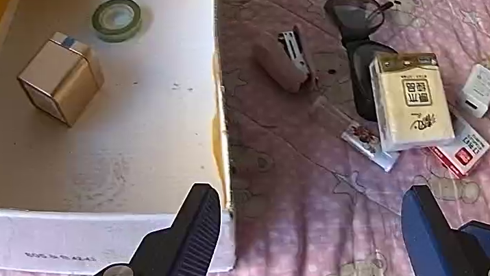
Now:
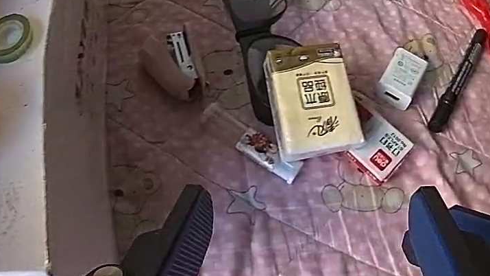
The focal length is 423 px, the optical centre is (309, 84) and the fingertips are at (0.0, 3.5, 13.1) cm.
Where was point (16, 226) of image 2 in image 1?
[124, 194]
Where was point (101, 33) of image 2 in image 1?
[220, 25]
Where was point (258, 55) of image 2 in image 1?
[359, 58]
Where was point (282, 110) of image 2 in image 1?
[388, 106]
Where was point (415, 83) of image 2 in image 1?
out of view
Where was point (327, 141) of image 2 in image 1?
[425, 135]
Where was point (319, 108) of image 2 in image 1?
[420, 106]
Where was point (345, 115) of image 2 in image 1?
[441, 114]
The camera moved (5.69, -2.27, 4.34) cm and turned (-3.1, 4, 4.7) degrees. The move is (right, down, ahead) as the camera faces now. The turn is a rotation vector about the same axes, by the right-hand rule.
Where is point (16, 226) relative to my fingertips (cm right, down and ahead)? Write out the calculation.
Same point in image 1: (124, 194)
Lens distortion: too large to triangulate
Depth by eye ≈ 23.1 cm
Right of the camera ≈ -20.5 cm
Down from the camera ≈ 9.9 cm
Offset = (right, down, depth) - fingertips = (-20.5, 9.9, 23.1) - (0.0, 3.5, 13.1) = (-20.5, 6.4, 10.0) cm
If I closed now, would that point be between the fingertips? no
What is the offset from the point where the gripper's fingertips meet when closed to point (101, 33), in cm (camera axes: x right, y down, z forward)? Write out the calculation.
Same point in image 1: (220, 25)
Lens distortion: too large to triangulate
Depth by eye ≈ 29.9 cm
Right of the camera ≈ -16.2 cm
Down from the camera ≈ -4.0 cm
Offset = (right, down, depth) - fingertips = (-16.2, -4.0, 29.9) - (0.0, 3.5, 13.1) = (-16.2, -7.5, 16.8) cm
If I closed now, would that point be between the fingertips? no
